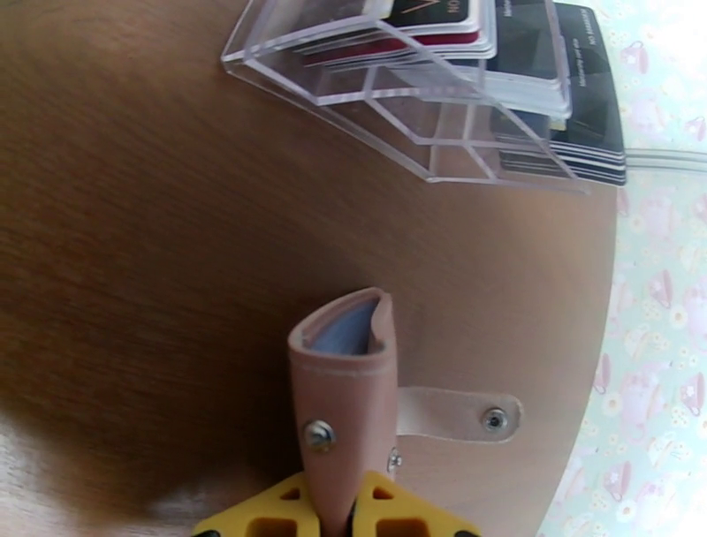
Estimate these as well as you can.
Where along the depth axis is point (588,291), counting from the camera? 35.1 centimeters
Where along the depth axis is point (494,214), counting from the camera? 18.4 centimeters
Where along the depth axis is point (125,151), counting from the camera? 7.5 centimeters
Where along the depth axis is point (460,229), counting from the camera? 16.5 centimeters
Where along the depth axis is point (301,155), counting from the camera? 10.8 centimeters
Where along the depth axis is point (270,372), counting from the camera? 11.1 centimeters
